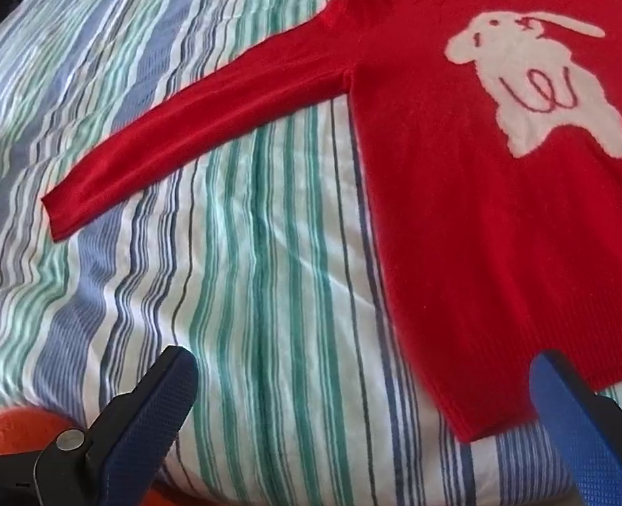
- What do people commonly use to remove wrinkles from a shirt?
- A clothes iron
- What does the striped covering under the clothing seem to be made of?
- It seems to be made of woven fabric, perhaps cotton.
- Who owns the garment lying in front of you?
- I can't tell from the photo who owns it.
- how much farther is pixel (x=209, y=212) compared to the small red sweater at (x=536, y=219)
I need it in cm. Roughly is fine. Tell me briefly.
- The front-to-back separation from the small red sweater at (x=536, y=219) back to pixel (x=209, y=212) is 7 cm.
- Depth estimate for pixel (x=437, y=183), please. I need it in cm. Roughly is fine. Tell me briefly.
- Pixel (x=437, y=183) lies at roughly 29 cm from the camera.
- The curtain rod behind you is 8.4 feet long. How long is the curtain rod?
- 8.4 feet
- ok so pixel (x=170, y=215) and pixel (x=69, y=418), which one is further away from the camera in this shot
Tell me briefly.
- Of pixel (x=170, y=215) and pixel (x=69, y=418), the camera is farther from pixel (x=170, y=215).
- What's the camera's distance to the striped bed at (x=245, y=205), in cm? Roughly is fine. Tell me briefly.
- The distance from the camera to the striped bed at (x=245, y=205) is 31 cm.
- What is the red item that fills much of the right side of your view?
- A red knitted sweater
